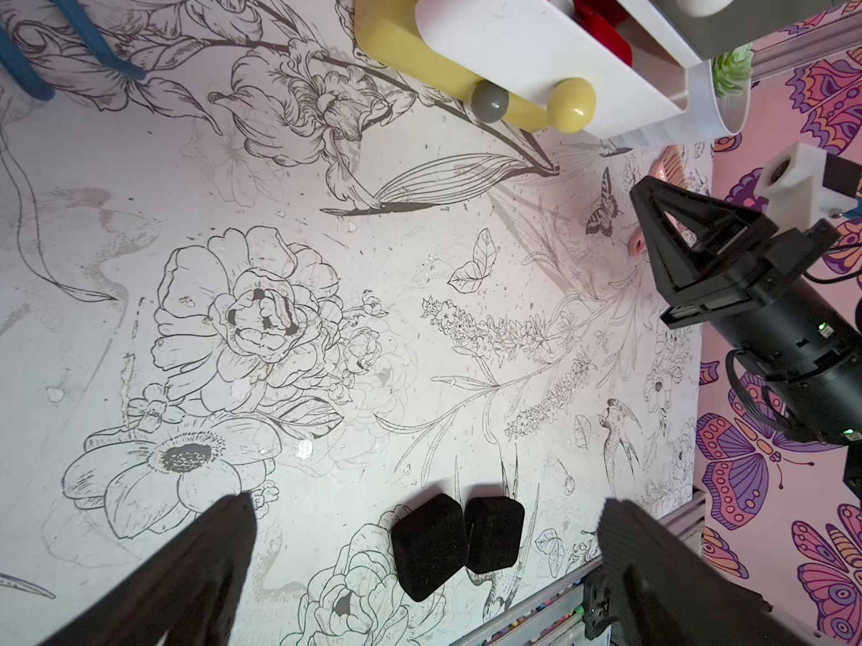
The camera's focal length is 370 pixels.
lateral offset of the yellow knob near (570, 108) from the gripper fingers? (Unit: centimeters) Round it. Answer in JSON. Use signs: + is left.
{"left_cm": -9}
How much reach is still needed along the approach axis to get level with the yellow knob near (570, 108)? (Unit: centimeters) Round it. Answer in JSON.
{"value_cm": 20}
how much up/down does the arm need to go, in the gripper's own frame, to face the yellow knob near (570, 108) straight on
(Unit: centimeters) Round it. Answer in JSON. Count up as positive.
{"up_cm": 9}
